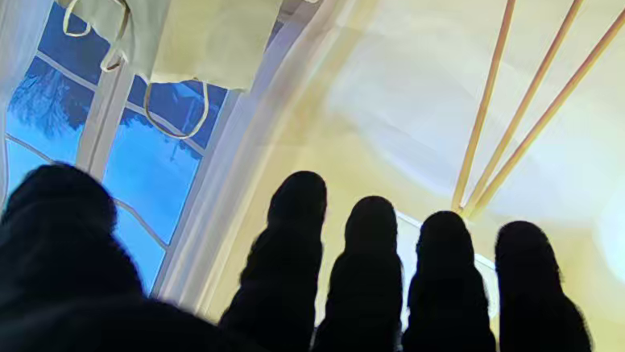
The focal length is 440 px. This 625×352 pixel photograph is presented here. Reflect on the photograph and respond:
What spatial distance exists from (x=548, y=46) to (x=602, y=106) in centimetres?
11.1

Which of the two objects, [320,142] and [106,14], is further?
[320,142]

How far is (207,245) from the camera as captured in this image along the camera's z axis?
2.621 ft

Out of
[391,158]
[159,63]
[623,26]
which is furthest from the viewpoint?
[391,158]

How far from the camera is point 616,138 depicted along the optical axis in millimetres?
559

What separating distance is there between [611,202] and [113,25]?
624mm

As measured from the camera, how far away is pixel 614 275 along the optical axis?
0.58 metres

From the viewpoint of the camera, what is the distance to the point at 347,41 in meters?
0.72

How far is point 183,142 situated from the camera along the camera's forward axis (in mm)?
804

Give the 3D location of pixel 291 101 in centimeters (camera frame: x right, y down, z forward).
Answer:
(-3.2, -12.6, 73.3)

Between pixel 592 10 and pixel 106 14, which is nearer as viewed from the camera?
pixel 106 14

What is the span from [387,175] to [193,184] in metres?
0.35

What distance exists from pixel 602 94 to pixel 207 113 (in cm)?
61.3

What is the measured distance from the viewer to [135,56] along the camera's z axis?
347mm

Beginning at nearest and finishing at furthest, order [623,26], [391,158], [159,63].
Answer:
[159,63] < [623,26] < [391,158]

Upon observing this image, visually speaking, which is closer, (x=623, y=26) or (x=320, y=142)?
(x=623, y=26)

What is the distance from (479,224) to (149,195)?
583mm

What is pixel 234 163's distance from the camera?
76.4 cm

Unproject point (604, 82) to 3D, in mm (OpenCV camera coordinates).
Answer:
(391, -125, 562)

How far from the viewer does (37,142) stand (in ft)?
2.86

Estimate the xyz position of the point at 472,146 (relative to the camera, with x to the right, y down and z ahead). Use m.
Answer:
(0.245, -0.046, 0.657)

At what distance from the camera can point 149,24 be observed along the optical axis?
1.096 ft

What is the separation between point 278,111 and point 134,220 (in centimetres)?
35.1
